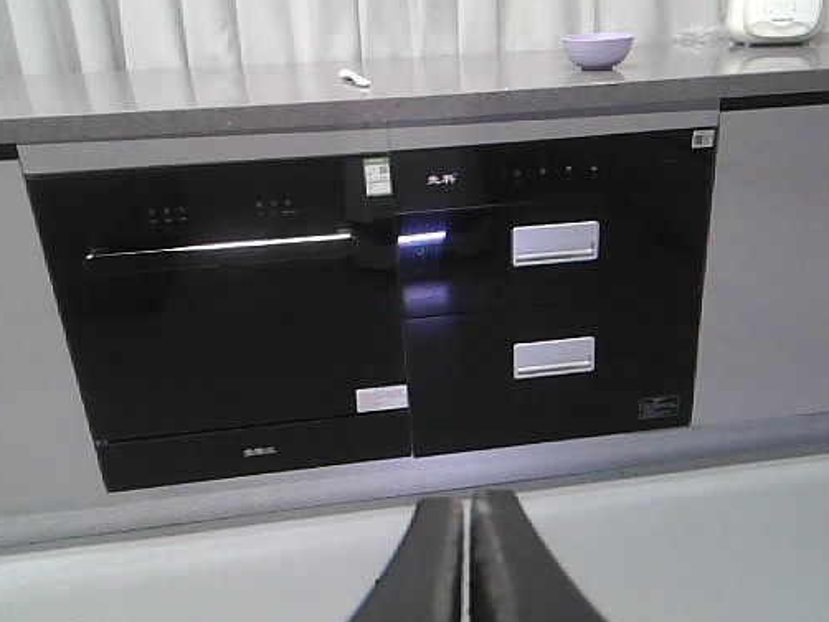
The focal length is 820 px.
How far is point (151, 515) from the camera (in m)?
1.617
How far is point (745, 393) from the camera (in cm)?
170.9
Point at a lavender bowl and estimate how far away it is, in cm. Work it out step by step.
Pixel: (601, 48)
Opposite edges: (567, 53), (630, 49)
Apparent span = sqrt((630 - 567)^2 + (53 - 49)^2) = 63 px
Real span: about 11.3 cm
Depth = focal length * real span / apparent span = 820 * 11.3 / 63 = 147.1 cm
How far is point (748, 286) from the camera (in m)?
1.598
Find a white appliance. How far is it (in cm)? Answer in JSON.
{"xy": [767, 14], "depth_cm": 174.0}
